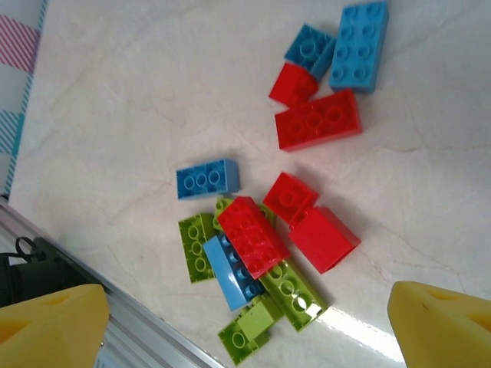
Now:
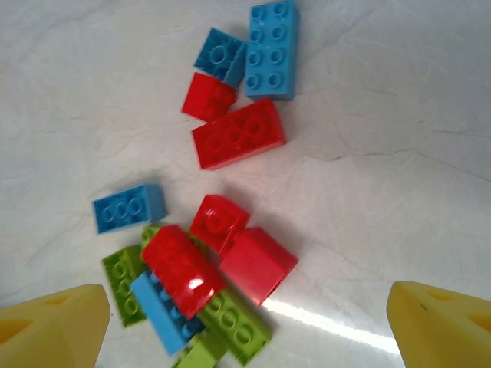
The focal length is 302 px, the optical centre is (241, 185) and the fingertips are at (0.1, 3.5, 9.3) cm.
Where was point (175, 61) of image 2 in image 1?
[263, 54]
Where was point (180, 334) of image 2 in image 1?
[243, 293]
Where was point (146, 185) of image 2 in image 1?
[226, 160]
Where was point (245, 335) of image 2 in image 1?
[302, 303]
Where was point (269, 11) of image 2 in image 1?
[361, 12]
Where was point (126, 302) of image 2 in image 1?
[196, 260]
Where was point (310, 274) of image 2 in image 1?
[371, 256]
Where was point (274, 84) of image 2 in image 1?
[359, 77]
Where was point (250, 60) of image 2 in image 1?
[338, 54]
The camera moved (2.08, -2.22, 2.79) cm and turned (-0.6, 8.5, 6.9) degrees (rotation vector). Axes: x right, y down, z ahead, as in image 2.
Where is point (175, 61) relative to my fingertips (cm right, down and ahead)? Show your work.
In image 1: (263, 54)
Lens distortion: small
With the camera's turn undone = (263, 54) rotated by (0.6, -8.5, -6.9) degrees = (202, 51)
Disparity in x = 202 − 175 = 27 px
Pixels from centre = 202 − 241 = -39 px
Depth = (focal length × move right − pixels from centre × move ahead) / disparity = (302 × 2.08 − (-39) × 2.79) / 27 = (628.16 − (-108.81)) / 27 = 736.97 / 27 = 27.3 cm
Right of the camera = (x − centre x) × depth / focal length = (175 − 241) × 27.3 / 302 = -6.0 cm
Down from the camera = (y − centre y) × depth / focal length = (61 − 185) × 27.3 / 302 = -11.2 cm
From the fingertips = (right, down, depth) − fingertips = (-6.0, -11.2, 27.3) − (0.1, 3.5, 9.3) = (-6.1, -14.7, 18.0) cm
Between the fingers? no
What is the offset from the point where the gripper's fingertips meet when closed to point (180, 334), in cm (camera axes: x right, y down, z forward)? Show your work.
In image 1: (243, 293)
Lens distortion: small
With the camera's turn undone = (243, 293) rotated by (0.6, -8.5, -6.9) degrees = (211, 292)
Disparity in y = 292 − 334 = -42 px
Pixels from centre = 292 − 185 = 107 px
Depth = (focal length × move down − pixels from centre × move ahead) / disparity = (302 × (-2.22) − 107 × 2.79) / (-42) = (-670.44 − 298.53) / (-42) = -968.97 / (-42) = 23.1 cm
Right of the camera = (x − centre x) × depth / focal length = (180 − 241) × 23.1 / 302 = -4.7 cm
Down from the camera = (y − centre y) × depth / focal length = (334 − 185) × 23.1 / 302 = 11.4 cm
From the fingertips = (right, down, depth) − fingertips = (-4.7, 11.4, 23.1) − (0.1, 3.5, 9.3) = (-4.8, 7.9, 13.8) cm
Between the fingers? no
